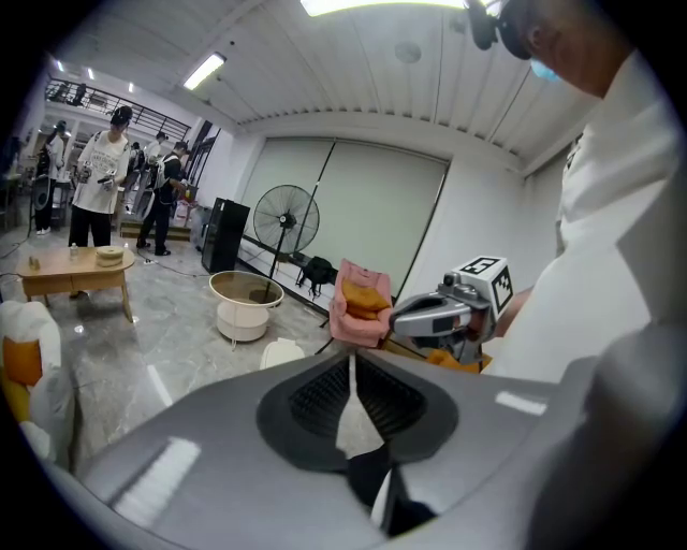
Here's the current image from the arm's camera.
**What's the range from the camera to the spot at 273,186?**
2.67 m

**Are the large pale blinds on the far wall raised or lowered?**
Lowered.

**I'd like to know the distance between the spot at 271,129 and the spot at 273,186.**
1.28 m

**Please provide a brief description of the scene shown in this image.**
The image shows a wide-angle view of a bright indoor room with a glossy tiled floor, several people standing on the left, assorted furniture, a large fan, and a person in white close to the camera on the right.

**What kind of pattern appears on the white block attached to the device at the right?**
It bears black-and-white square marker patterns.

